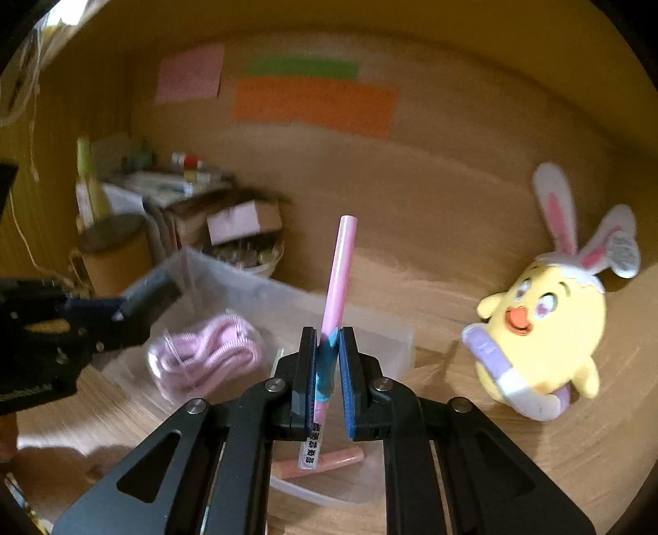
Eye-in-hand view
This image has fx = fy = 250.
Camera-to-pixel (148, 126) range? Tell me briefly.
31.9 centimetres or so.
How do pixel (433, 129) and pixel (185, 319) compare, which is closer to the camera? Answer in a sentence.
I'd say pixel (433, 129).
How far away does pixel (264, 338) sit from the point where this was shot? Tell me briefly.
About 27.1 centimetres from the camera.
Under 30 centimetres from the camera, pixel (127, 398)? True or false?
true
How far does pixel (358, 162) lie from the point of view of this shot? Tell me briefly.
Close to 27.9 centimetres.
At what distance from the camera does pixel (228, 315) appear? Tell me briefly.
Roughly 25.4 centimetres from the viewpoint.
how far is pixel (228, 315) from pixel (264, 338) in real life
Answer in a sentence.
I get 4.8 centimetres.
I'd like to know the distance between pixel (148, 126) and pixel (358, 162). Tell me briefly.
Estimated: 38.1 centimetres.
